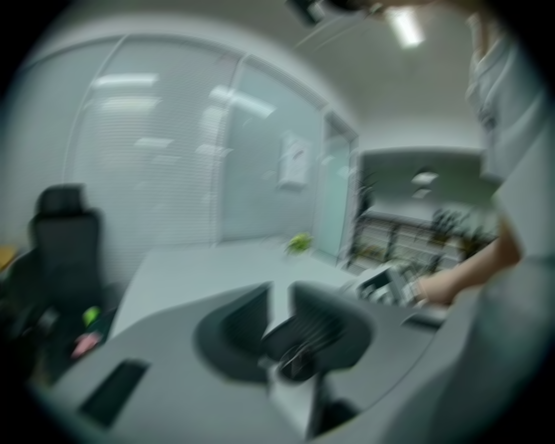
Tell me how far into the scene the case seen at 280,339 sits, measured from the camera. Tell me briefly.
Maybe 241 mm.
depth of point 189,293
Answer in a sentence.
I'd say 371 mm.
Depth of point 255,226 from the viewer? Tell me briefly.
Maybe 1039 mm.
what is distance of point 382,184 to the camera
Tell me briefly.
Roughly 2559 mm.
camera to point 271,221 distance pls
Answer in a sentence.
I'd say 1124 mm.
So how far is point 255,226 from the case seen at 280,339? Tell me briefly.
~851 mm
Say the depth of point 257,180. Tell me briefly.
Depth: 983 mm.
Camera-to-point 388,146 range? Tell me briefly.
Roughly 1565 mm.
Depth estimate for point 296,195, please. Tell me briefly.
Depth: 1246 mm.
